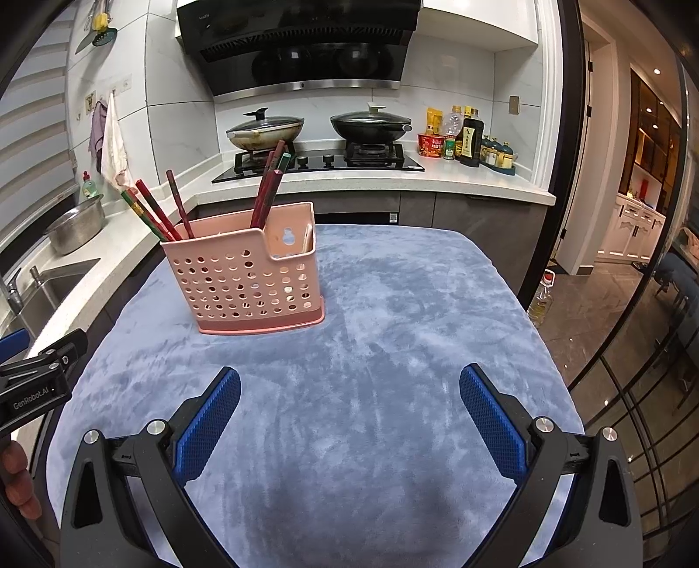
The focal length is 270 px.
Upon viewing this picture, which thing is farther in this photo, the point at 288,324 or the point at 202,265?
the point at 288,324

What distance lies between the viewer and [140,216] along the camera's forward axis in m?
0.230

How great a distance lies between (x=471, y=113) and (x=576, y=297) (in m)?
1.603

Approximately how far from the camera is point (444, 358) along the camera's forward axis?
29.5 cm

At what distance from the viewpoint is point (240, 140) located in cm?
83.9

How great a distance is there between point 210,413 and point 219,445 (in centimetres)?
19.3

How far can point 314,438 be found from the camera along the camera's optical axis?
0.232 m

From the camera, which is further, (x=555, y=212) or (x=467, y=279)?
(x=555, y=212)

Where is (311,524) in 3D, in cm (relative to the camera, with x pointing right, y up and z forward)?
(-3.3, -19.3, 16.4)

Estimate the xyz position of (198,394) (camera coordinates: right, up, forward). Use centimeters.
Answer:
(-17.5, -11.7, 26.2)

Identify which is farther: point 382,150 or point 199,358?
point 382,150

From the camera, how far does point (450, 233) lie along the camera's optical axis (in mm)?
574

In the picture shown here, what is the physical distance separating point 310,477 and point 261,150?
109.7cm

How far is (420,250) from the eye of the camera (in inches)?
19.44

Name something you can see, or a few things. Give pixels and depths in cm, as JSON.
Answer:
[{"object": "bottle", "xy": [542, 297], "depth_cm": 122.3}]

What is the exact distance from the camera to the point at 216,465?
7.89 inches

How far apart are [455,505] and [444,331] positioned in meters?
0.209

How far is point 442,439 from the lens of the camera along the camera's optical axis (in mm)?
221
